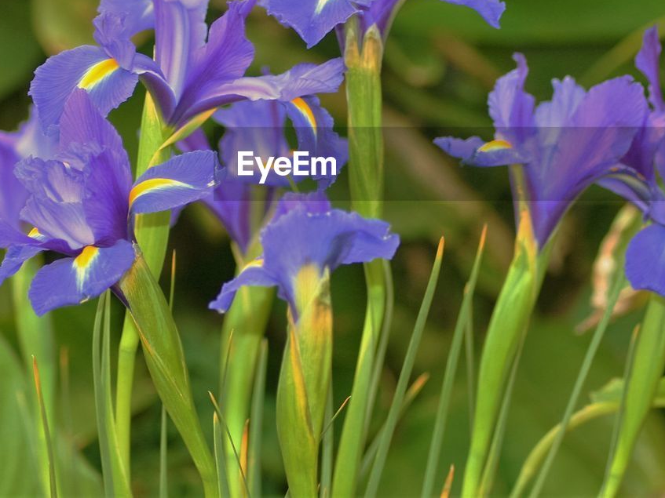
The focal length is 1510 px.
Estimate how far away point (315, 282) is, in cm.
39.6
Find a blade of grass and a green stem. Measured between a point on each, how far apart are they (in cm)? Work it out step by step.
Blade of grass: pixel (451, 372), depth ≈ 42.8 cm
Green stem: pixel (378, 268), depth ≈ 42.7 cm
Difference across the image ≈ 3.6 cm
Depth difference = 42.8 - 42.7 = 0.1 cm
Total distance = √(difference across the image² + depth difference²) = √(3.6² + 0.1²) = 3.6 cm
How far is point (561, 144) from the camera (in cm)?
42.6
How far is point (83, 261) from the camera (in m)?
0.37
